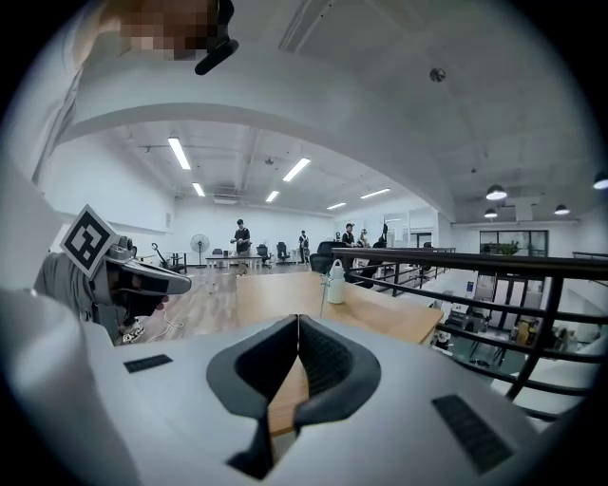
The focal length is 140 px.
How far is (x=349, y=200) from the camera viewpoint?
19.265 feet

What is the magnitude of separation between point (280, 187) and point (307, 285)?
206.20 inches

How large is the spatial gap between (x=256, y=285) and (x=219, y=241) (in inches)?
200.37

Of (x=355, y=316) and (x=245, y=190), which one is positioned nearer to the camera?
(x=355, y=316)

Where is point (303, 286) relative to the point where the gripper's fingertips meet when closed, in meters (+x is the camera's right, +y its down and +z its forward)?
(0.010, 0.241, 0.887)

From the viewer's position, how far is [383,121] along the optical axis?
1.649 metres

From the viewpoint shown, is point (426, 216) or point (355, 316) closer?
point (355, 316)

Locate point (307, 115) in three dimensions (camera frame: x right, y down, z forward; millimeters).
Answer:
(40, -1247, 1099)

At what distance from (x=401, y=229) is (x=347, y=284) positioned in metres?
4.997

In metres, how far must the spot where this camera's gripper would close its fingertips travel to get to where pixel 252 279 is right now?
1.119

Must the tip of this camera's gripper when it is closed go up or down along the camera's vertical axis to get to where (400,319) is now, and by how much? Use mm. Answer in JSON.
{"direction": "down", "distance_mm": 248}

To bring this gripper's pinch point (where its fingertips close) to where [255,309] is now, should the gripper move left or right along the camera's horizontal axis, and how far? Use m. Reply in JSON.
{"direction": "left", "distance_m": 0.211}

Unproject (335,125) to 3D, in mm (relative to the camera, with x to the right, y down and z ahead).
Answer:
(350, -1276, 1252)

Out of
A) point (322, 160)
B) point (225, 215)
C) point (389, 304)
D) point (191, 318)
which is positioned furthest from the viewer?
point (225, 215)

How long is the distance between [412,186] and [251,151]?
12.158 feet

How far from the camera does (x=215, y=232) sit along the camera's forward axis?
5.069 m

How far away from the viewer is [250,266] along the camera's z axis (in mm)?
5098

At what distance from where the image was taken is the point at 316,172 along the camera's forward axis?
14.376ft

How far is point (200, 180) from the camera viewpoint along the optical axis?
4.201 m

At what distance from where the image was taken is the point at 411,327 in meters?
0.403

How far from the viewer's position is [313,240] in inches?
240.59

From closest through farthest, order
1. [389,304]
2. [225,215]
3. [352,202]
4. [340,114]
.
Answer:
[389,304]
[340,114]
[225,215]
[352,202]

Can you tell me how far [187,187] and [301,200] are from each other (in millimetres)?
4734

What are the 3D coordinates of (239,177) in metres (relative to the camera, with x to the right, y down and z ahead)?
(-2.141, -2.269, 4.364)

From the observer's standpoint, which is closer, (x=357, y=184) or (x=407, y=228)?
(x=407, y=228)

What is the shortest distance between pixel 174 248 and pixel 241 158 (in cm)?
430.0

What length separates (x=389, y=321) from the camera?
472 mm
